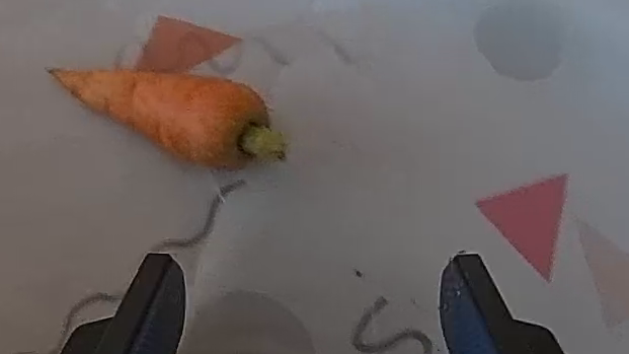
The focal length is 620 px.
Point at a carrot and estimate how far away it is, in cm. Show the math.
Location: (203, 119)
Endpoints: (162, 148), (172, 73)
Span in the image = sqrt((172 - 162)**2 + (148 - 73)**2) = 76 px
Real span ~ 1.8 cm
Depth = focal length * real span / span in the image = 620 * 1.8 / 76 = 14.7 cm
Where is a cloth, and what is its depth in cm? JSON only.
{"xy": [546, 13], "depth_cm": 17.4}
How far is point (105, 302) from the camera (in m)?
0.131
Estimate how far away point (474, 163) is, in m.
0.154
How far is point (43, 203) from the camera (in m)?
0.142
